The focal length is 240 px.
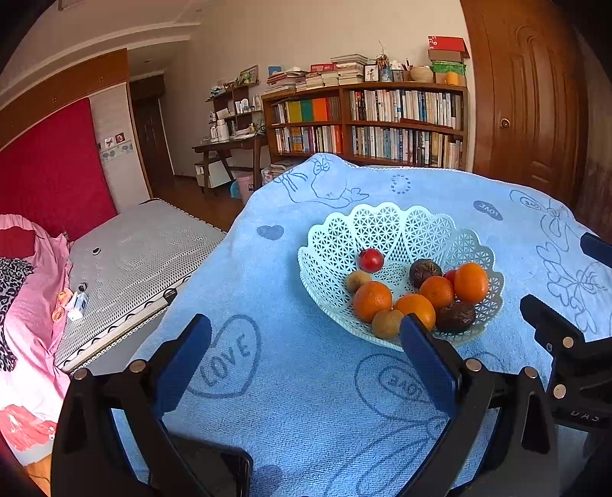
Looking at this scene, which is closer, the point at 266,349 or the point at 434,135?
the point at 266,349

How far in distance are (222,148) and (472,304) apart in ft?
8.04

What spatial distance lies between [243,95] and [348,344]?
8.922ft

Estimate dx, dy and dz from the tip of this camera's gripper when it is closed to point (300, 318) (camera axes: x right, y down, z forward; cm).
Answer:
(-0.3, 2.8, 8.1)

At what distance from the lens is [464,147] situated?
1012 mm

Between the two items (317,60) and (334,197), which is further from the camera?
(317,60)

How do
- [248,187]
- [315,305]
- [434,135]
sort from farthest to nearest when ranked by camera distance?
1. [248,187]
2. [434,135]
3. [315,305]

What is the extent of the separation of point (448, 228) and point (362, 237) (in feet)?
0.38

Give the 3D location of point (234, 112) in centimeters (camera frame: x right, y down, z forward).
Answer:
(-77.2, -154.1, 223.4)

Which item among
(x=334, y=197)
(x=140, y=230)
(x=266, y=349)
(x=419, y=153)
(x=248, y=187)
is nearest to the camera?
(x=266, y=349)

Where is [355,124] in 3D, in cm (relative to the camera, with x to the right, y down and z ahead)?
(35.9, -86.9, 143.6)

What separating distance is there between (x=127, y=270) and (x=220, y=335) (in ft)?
3.76

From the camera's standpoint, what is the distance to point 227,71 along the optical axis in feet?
7.12

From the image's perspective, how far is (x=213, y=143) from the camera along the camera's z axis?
7.662 feet

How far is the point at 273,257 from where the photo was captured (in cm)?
25.2

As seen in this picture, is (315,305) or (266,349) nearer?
(266,349)

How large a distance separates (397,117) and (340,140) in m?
0.49

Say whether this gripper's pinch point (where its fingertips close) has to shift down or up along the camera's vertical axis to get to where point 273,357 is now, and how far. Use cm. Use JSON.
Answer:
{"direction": "down", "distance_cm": 5.3}

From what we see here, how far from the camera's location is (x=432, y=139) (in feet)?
3.75

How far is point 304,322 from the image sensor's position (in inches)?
8.27

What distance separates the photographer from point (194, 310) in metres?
0.20

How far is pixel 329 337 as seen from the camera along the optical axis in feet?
0.67

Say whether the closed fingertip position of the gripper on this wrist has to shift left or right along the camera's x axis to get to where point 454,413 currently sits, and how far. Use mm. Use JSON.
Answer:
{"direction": "right", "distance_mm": 47}

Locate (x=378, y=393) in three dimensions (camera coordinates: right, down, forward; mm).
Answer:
(59, 113, 154)

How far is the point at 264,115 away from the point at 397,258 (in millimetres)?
2028

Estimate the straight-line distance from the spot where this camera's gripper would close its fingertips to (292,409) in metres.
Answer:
0.08

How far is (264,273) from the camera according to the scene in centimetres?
23.2
